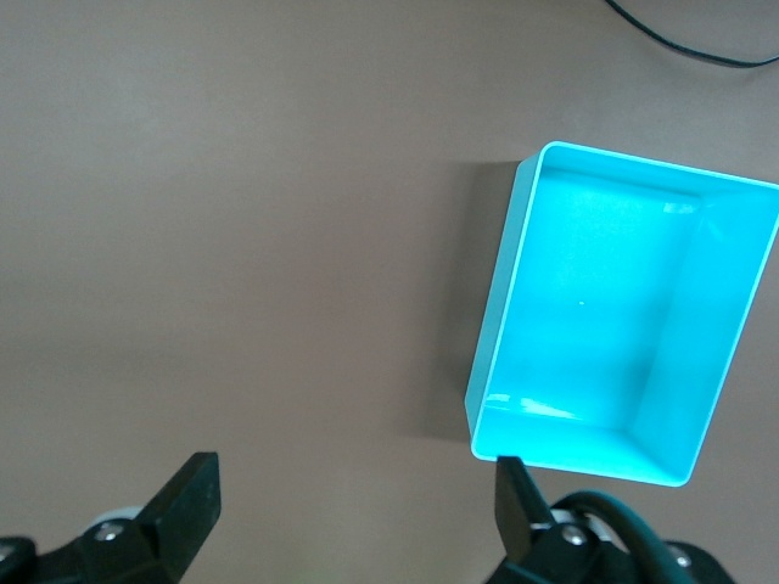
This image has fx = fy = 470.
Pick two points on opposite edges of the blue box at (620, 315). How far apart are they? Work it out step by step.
True size ≈ 32.2 cm
Edge pixels: (585, 472), (655, 160)
Apparent size = sqrt((655 - 585)^2 + (472 - 160)^2) = 320 px
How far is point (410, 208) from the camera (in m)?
0.53
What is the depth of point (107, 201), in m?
0.52
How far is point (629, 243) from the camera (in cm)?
54.2
